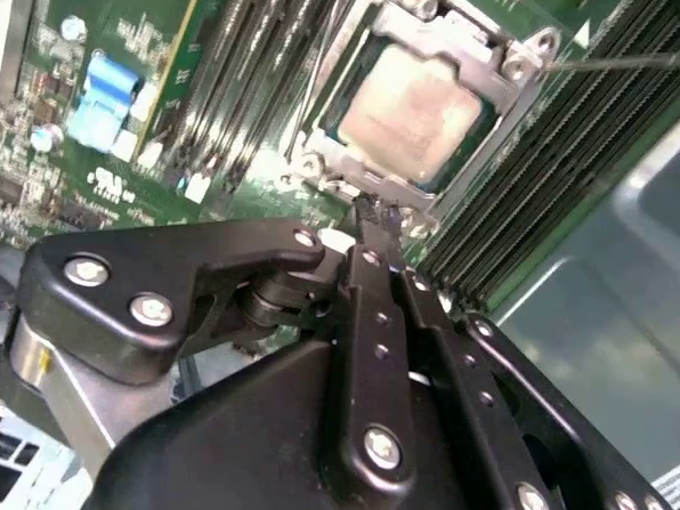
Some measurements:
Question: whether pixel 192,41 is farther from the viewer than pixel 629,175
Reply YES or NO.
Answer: NO

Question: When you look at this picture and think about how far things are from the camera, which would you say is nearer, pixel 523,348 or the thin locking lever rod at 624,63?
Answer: thin locking lever rod at 624,63

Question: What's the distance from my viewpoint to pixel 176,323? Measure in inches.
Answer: 3

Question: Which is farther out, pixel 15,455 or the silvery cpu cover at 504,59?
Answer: pixel 15,455

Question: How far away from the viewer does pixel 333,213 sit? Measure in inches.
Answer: 8

